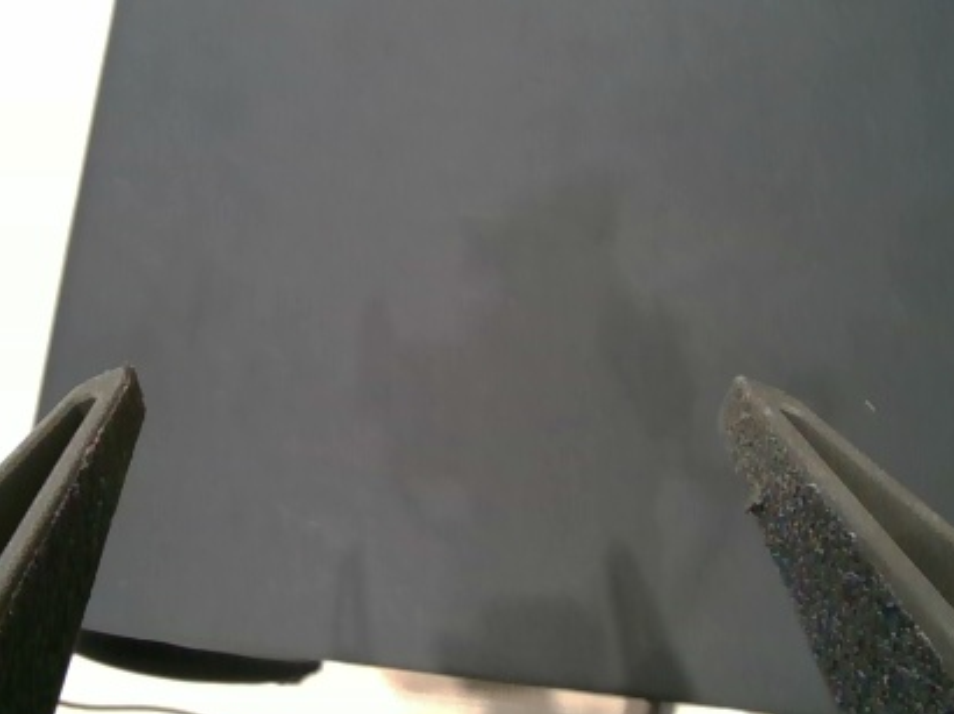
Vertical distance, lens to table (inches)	12.1
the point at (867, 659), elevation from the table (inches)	8.1
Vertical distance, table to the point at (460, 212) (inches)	0.0
